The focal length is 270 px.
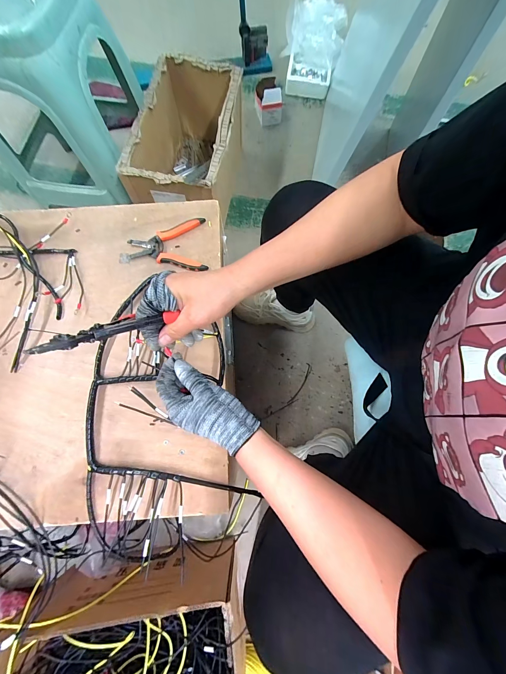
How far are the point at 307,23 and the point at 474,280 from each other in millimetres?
1530

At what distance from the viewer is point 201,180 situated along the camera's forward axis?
66.7 cm

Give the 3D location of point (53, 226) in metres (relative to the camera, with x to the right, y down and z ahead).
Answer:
(-0.427, -0.237, 0.571)

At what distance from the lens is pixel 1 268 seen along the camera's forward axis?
0.532 m

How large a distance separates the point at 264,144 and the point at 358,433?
108.1 cm

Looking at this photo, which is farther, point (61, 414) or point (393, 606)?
point (61, 414)

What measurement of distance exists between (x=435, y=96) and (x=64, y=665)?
6.296ft

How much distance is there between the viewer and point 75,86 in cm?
57.6

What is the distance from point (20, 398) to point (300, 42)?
4.852 feet

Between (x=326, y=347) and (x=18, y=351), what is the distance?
0.717m

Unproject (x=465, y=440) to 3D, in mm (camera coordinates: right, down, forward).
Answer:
(155, 75, 194)

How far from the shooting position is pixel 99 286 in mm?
528

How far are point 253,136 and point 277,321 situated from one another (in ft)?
2.487

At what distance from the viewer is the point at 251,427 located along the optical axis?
0.306 meters

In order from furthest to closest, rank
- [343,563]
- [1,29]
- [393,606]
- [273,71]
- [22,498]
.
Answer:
[273,71] > [1,29] > [22,498] > [343,563] > [393,606]

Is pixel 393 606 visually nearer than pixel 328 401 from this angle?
Yes

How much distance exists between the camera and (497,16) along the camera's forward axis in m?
0.525

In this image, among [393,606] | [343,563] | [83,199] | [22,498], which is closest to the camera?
[393,606]

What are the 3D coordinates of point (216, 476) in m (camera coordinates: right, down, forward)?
(-0.060, 0.228, 0.435)

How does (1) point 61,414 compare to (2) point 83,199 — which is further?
(2) point 83,199

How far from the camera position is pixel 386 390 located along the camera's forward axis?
1.631 feet

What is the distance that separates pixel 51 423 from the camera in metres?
0.459

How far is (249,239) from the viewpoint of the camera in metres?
0.898
